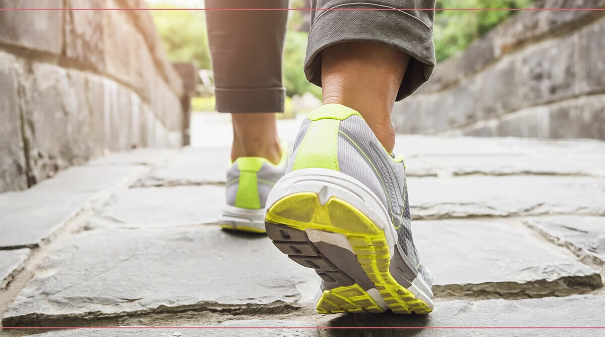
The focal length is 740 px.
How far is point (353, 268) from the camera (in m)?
0.625
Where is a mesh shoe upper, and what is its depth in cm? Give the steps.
Position in the image: (374, 176)
Edge pixels: (325, 106), (432, 282)
Size in pixels = sqrt((432 - 325)^2 + (282 - 106)^2) = 206 px
Physical size: about 18.0 cm
Distance = focal length * physical size / size in pixels = 740 * 18.0 / 206 = 64.7 cm
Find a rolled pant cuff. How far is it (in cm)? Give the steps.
Position in the image: (377, 33)
Edge pixels: (309, 31), (433, 48)
Size in pixels = sqrt((433 - 309)^2 + (48 - 31)^2) = 125 px
Physical size: about 11.0 cm
Distance = focal length * physical size / size in pixels = 740 * 11.0 / 125 = 65.1 cm
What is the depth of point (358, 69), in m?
0.663
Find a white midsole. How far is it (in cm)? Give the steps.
Position in the image: (352, 196)
Edge pixels: (294, 171), (432, 293)
Size in pixels = sqrt((432 - 294)^2 + (293 - 171)^2) = 184 px
Physical size: about 14.9 cm
Distance = focal length * physical size / size in pixels = 740 * 14.9 / 184 = 59.9 cm
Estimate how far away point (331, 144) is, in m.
0.628
